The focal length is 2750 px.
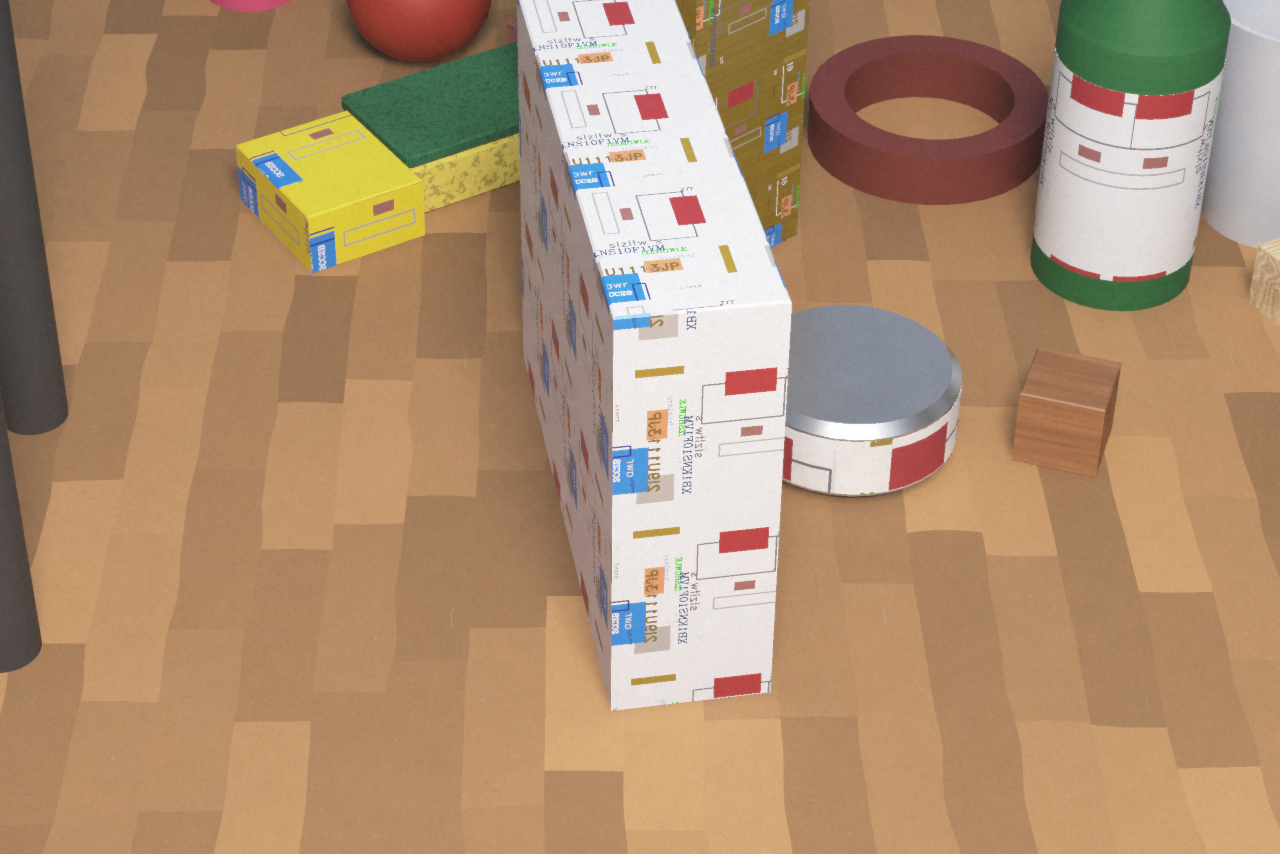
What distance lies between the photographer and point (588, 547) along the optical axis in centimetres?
96.0

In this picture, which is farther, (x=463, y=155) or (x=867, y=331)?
(x=463, y=155)

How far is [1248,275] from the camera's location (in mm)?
1159

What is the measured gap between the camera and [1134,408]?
1085mm

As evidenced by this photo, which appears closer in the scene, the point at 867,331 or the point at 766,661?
the point at 766,661

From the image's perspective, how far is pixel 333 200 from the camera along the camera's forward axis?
114.4cm

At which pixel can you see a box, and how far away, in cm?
(651, 349), 85.2 cm

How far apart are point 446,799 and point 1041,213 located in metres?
0.388

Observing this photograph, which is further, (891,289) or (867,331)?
(891,289)

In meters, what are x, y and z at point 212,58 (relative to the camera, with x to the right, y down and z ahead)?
(-0.201, -0.173, 1.292)

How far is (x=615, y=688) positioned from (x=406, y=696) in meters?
0.073

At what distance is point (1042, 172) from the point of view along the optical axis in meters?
1.133

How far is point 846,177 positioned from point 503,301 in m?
0.174

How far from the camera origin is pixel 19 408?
41.55 inches

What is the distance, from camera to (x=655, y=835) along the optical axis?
35.39 inches

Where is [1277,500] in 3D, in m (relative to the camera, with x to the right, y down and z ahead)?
(0.241, 0.028, 1.040)

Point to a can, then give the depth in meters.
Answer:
(867, 402), 1.028 meters

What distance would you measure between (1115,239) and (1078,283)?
1.11 inches

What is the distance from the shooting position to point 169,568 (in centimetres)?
100.2
